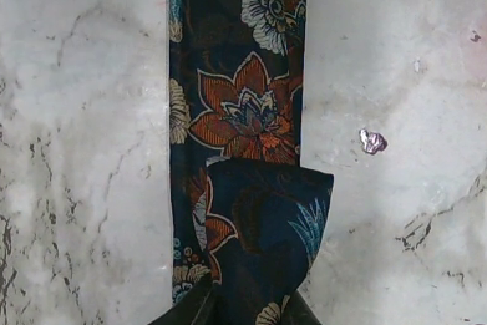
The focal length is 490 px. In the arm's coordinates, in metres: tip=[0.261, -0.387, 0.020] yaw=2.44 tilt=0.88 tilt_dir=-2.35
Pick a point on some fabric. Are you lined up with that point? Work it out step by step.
Fabric: at (249, 211)
Where the gripper would land if lowered vertically: (247, 296)
Gap right in the picture ≈ 0.000 m
Gap up in the picture ≈ 0.025 m
Picture right, in the arm's axes = (cos(yaw), sin(yaw)) = (cos(2.44), sin(2.44)) = (-0.764, 0.645)
Picture up, in the arm's axes = (-sin(yaw), cos(yaw)) = (-0.645, -0.764)
Move = gap right · picture right + gap up · picture up = 0.000 · (-0.764, 0.645) + 0.025 · (-0.645, -0.764) = (-0.016, -0.019) m
Target = tip + move = (0.261, -0.387) + (-0.016, -0.019) = (0.245, -0.406) m
Length of the move = √((-0.016)² + (-0.019)²) = 0.025 m
Lined up (within 0.02 m)? 0.025 ≥ 0.02, so no
